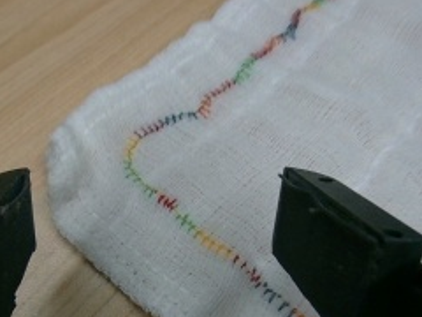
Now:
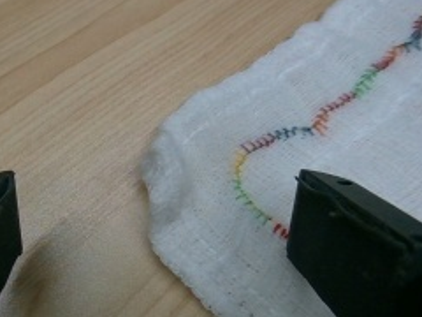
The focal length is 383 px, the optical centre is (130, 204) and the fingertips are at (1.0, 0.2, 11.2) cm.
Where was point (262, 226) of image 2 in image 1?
[148, 197]
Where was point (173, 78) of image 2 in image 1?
[81, 80]
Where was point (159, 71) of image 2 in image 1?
[69, 75]
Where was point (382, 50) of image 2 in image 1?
[262, 41]
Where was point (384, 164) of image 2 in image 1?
[255, 138]
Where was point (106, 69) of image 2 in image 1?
[22, 77]
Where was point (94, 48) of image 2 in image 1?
[13, 59]
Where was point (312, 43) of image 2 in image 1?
[201, 39]
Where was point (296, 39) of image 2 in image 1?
[187, 37]
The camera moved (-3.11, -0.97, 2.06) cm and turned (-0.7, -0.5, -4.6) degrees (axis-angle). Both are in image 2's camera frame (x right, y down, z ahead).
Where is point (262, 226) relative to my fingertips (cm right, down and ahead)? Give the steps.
Same point in image 1: (148, 197)
Lens distortion: small
Without the rotation = (148, 197) rotated by (0.7, 0.5, 4.6) degrees = (152, 194)
Shift in x = 152 - 262 = -110 px
Pixels from centre = 152 - 130 = 22 px
Depth = (focal length · move right - pixels from centre · move ahead) / shift = (383 · (-3.11) - 22 · 2.06) / (-110) = (-1191.13 - 45.32) / (-110) = -1236.45 / (-110) = 11.2 cm
Right of the camera = (x - centre x) · depth / focal length = (262 - 130) · 11.2 / 383 = 3.9 cm
Down from the camera = (y - centre y) · depth / focal length = (226 - 204) · 11.2 / 383 = 0.6 cm
Offset = (right, down, depth) - fingertips = (3.9, 0.6, 11.2) - (1.0, 0.2, 11.2) = (2.9, 0.4, 0.0) cm
Would closing now pinch that exact spot? maybe
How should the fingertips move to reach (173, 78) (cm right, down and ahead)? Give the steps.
Same point in image 1: (81, 80)
Lens distortion: small
Without the rotation = (81, 80) rotated by (0.7, 0.5, 4.6) degrees = (95, 72)
Shift in x = 95 - 173 = -78 px
Pixels from centre = 95 - 130 = -35 px
Depth = (focal length · move right - pixels from centre · move ahead) / shift = (383 · (-3.11) - (-35) · 2.06) / (-78) = (-1191.13 - (-72.1)) / (-78) = -1119.03 / (-78) = 14.3 cm
Right of the camera = (x - centre x) · depth / focal length = (173 - 130) · 14.3 / 383 = 1.6 cm
Down from the camera = (y - centre y) · depth / focal length = (78 - 204) · 14.3 / 383 = -4.7 cm
Offset = (right, down, depth) - fingertips = (1.6, -4.7, 14.3) - (1.0, 0.2, 11.2) = (0.6, -4.9, 3.1) cm
Would closing now pinch that exact spot? no
